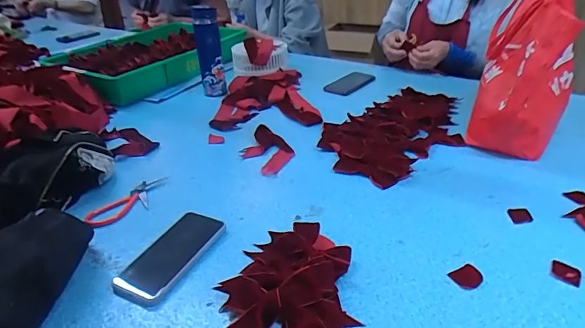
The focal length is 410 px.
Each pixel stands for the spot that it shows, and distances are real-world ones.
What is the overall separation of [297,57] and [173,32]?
0.44 metres

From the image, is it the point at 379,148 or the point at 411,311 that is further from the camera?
the point at 379,148

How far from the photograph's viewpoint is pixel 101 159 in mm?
729

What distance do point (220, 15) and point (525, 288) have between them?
144.6 centimetres

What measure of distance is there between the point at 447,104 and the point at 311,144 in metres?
0.36

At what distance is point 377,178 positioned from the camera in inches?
28.70

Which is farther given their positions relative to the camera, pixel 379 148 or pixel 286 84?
pixel 286 84

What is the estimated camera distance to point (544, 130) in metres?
0.77

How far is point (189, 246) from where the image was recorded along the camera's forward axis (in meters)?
0.59

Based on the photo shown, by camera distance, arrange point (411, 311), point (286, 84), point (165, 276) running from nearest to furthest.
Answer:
point (411, 311) → point (165, 276) → point (286, 84)

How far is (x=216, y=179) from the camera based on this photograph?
2.494 ft

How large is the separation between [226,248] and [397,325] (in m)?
0.26

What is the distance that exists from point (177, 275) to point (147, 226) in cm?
12.7

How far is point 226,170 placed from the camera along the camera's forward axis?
0.78m

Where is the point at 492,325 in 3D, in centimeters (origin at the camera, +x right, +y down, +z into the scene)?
(22.8, 18.5, 47.2)

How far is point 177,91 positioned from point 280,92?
273 millimetres

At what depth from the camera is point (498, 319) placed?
1.567ft

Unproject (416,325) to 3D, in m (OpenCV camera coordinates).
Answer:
(0.143, 0.186, 0.476)

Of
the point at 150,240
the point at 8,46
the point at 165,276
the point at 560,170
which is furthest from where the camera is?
the point at 8,46

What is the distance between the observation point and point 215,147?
0.87 metres

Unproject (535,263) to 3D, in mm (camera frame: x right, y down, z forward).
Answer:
(323, 133, 550)

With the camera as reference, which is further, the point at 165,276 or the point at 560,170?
the point at 560,170

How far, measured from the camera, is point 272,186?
2.369 ft
